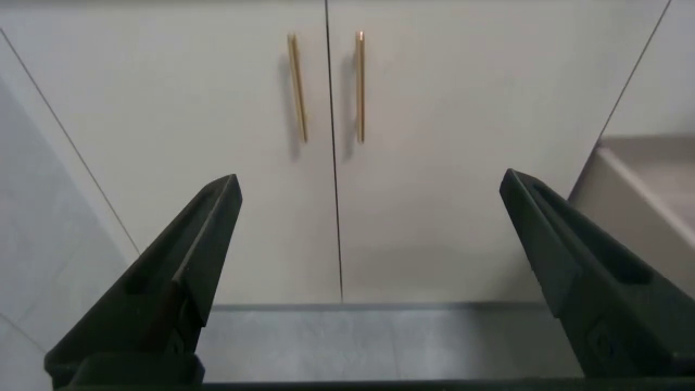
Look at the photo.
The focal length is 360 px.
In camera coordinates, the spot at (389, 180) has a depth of 54.5 cm.
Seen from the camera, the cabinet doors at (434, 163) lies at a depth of 52.5 cm.
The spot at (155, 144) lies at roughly 50.2 cm from the camera.
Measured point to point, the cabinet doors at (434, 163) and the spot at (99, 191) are 52.0 cm apart.
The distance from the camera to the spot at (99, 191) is 55.2 cm.
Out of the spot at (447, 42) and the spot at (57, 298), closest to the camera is the spot at (447, 42).
